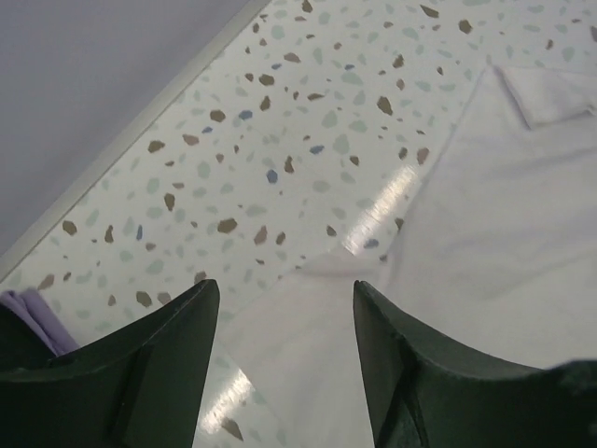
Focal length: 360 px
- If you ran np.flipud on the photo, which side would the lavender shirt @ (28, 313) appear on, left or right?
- Left
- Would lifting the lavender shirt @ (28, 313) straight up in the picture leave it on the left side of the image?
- Yes
